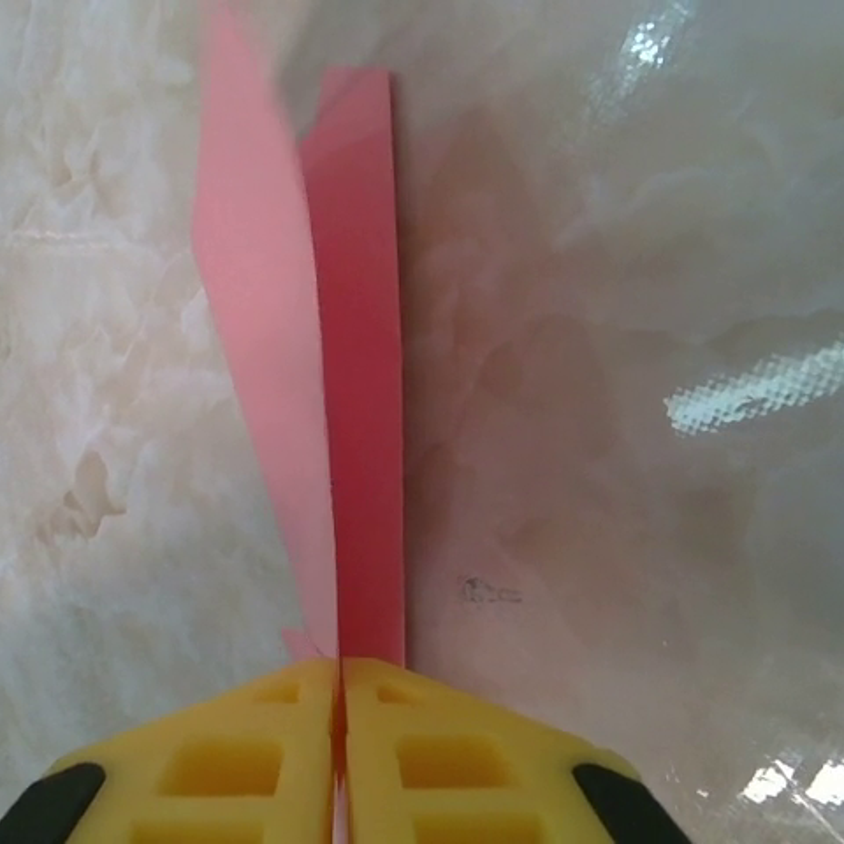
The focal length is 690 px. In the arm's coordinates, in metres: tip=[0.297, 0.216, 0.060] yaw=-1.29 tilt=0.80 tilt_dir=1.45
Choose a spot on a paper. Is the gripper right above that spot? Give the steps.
Paper: at (347, 352)
Spot straight below the gripper: (528, 583)
Offset right in the picture ≈ -0.038 m
Offset up in the picture ≈ 0.042 m
Picture right, in the arm's axes = (cos(yaw), sin(yaw)) = (cos(-1.29), sin(-1.29)) = (0.277, -0.961)
Picture up, in the arm's axes = (-sin(yaw), cos(yaw)) = (0.961, 0.277)
Move = offset right * picture right + offset up * picture up = -0.038 * (0.277, -0.961) + 0.042 * (0.961, 0.277) = (0.030, 0.048) m
New position = tip + move = (0.297, 0.216) + (0.030, 0.048) = (0.327, 0.264) m
Length of the move = sqrt(0.030^2 + 0.048^2) = 0.057 m
Lined up (within 0.02 m)? 0.057 >= 0.02, so no
